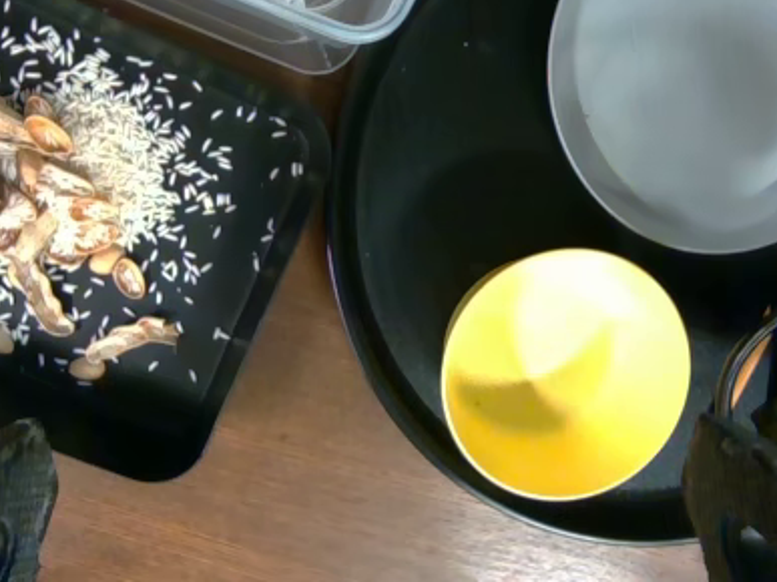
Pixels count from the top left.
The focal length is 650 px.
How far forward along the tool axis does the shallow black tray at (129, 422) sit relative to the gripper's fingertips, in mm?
~176 millimetres
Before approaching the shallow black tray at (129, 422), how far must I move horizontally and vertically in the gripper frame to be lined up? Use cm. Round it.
Left by 12 centimetres and down by 16 centimetres
